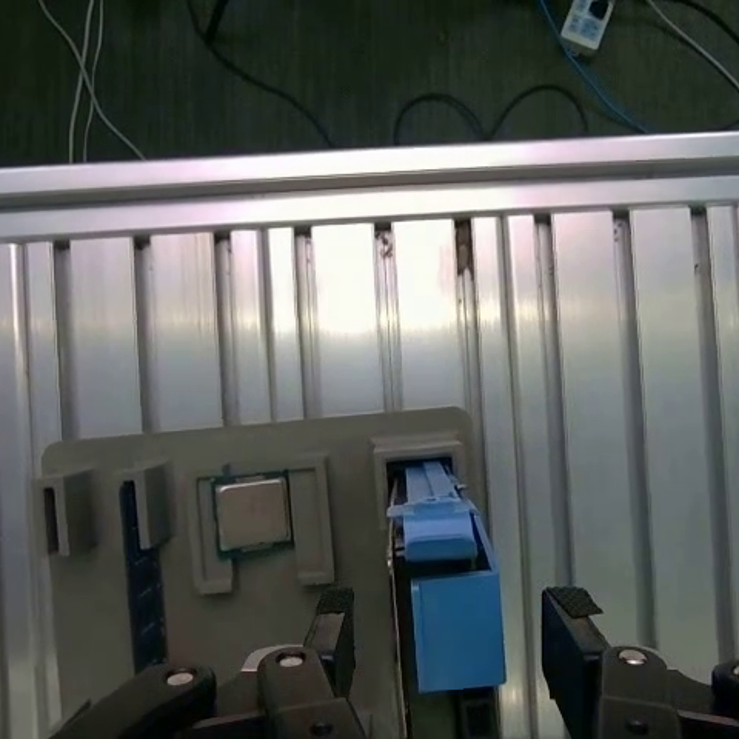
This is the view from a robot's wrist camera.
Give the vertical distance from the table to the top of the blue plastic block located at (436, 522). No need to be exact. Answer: The top of the blue plastic block located at (436, 522) is 0.16 meters above the table.
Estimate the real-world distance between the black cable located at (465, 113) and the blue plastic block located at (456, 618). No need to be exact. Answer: The straight-line distance between the black cable located at (465, 113) and the blue plastic block located at (456, 618) is 1.16 meters.
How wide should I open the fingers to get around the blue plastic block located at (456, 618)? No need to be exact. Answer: The estimated width of the blue plastic block located at (456, 618) is 0.02 meters.
